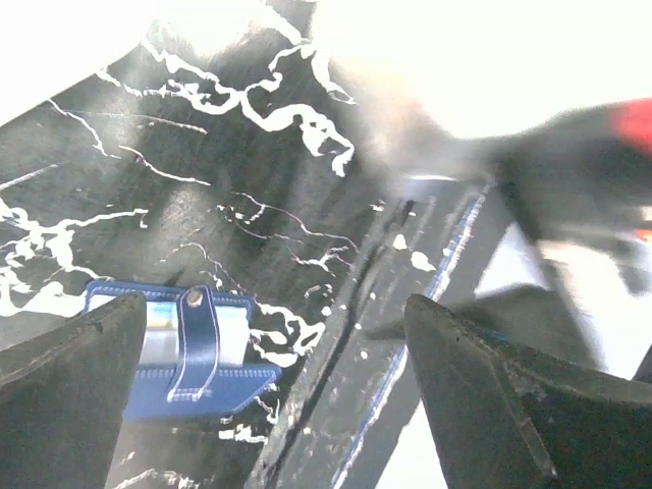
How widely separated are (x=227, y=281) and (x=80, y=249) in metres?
0.090

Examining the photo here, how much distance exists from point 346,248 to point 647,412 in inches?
10.71

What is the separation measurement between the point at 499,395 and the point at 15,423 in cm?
9.0

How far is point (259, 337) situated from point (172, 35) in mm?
195

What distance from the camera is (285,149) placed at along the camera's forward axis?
0.275m

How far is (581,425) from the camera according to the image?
6.6 centimetres

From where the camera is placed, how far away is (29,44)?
0.610 feet

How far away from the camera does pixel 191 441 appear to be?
29.7cm

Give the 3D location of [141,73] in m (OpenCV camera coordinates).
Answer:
(-0.094, -0.087, 0.216)

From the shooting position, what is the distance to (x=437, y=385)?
122 mm

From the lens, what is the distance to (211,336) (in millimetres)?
224

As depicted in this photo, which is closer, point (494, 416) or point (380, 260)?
point (494, 416)

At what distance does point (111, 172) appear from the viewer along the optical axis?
0.725 feet

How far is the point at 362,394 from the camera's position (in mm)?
386

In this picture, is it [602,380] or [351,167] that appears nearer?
[602,380]

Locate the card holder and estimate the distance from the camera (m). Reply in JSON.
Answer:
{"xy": [181, 351], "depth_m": 0.215}

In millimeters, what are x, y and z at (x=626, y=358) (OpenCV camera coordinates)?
(433, 165, 682)

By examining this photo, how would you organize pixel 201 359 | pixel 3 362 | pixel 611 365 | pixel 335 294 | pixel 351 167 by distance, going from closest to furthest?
pixel 3 362
pixel 201 359
pixel 351 167
pixel 335 294
pixel 611 365
